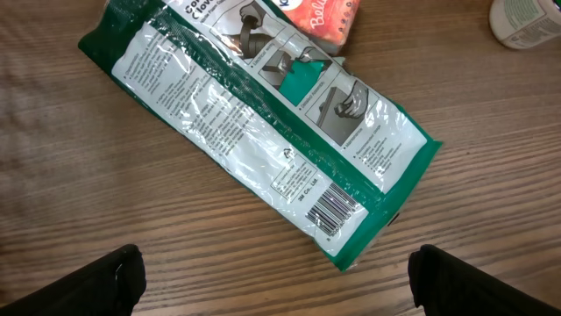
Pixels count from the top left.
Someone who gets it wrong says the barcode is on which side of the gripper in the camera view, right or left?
left
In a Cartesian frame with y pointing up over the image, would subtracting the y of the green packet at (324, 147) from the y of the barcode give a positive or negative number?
negative
